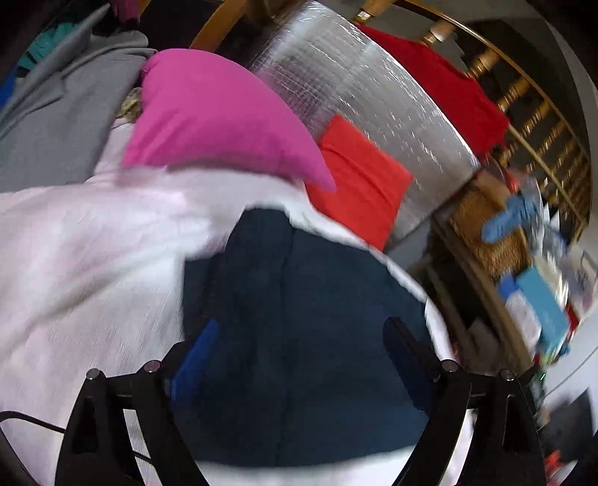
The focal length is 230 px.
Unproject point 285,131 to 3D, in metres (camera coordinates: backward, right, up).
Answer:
(-0.332, -0.022, 0.201)

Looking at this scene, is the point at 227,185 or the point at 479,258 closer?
the point at 227,185

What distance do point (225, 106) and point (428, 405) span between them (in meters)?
0.35

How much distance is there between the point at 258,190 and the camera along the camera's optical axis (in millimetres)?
410

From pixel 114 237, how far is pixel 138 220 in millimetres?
49

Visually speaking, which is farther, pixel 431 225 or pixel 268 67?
pixel 431 225

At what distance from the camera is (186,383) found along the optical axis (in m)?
0.07

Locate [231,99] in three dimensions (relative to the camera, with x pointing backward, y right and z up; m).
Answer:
(-0.253, -0.094, 0.217)

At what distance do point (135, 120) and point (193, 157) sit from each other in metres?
0.18

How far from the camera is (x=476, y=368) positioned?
641 millimetres

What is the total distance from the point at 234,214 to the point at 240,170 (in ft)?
0.27

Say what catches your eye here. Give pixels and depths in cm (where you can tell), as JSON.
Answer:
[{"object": "dark navy garment", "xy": [299, 328]}, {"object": "pale pink sheet", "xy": [83, 261]}, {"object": "magenta pillow", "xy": [216, 116], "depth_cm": 24.1}, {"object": "red cloth", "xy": [441, 82]}, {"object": "silver foil mat", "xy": [373, 93], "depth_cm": 65.4}, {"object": "folded orange-red cloth", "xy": [355, 183], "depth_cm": 73.0}]

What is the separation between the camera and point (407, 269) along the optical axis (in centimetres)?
120.9

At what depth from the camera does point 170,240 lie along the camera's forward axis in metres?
0.26

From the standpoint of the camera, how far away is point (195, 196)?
1.164ft

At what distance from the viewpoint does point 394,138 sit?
0.77 metres

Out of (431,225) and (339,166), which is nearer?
(339,166)

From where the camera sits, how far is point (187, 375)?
0.07 meters
